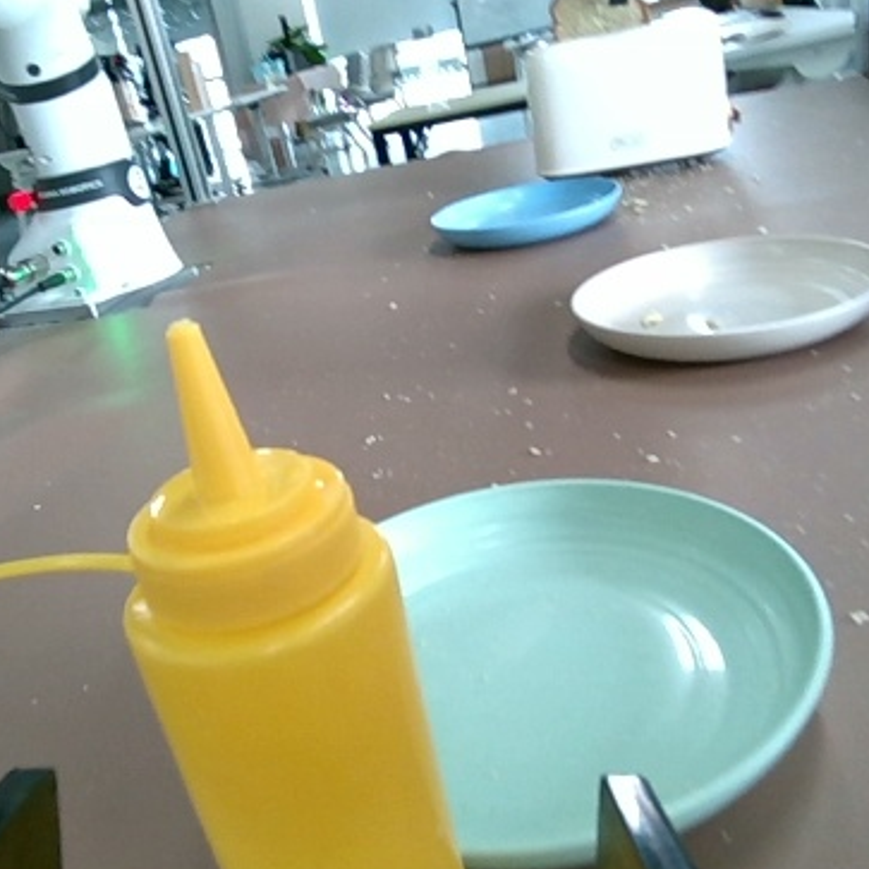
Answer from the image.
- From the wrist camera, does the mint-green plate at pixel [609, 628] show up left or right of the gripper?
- Right
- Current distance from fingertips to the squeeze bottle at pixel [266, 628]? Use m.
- 0.043 m
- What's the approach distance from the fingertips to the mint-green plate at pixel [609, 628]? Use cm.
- 17.2 cm
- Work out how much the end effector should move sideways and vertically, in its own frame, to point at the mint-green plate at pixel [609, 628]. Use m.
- Right: 0.089 m, then down: 0.022 m
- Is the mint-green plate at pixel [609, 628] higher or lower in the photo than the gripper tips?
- Higher
